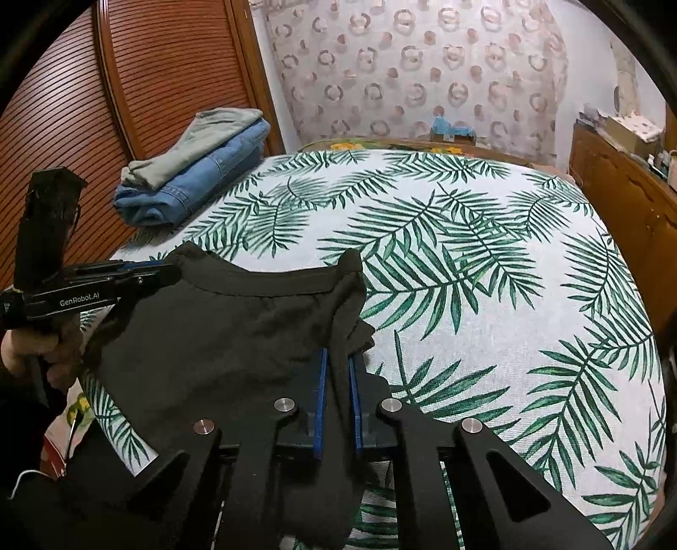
Q1. By how much does the camera's distance to point (476, 129) exceed its distance to point (319, 149) (millimetres)? Tell me briefly.
A1. The extra depth of point (476, 129) over point (319, 149) is 251 mm.

Q2. Report the depth value at point (294, 404). Answer in millimetres. Tell me briefly.
A2. The scene depth at point (294, 404) is 73 mm.

Q3. What distance separates point (559, 344) from the camera (millimetres)? Tell me briefly.
A3. Judging by eye, point (559, 344) is 115 mm from the camera.

Q4. Which lies at a shorter distance from the camera: point (287, 178) or point (205, 271)? Answer in a sentence.
A4. Of the two, point (287, 178) and point (205, 271), the one nearest the camera is point (205, 271).

Q5. what's the real distance point (287, 178) to point (319, 149)
Answer in millimetres. Answer in a sentence.
A5. Point (319, 149) lies at a distance from point (287, 178) of about 1019 mm.

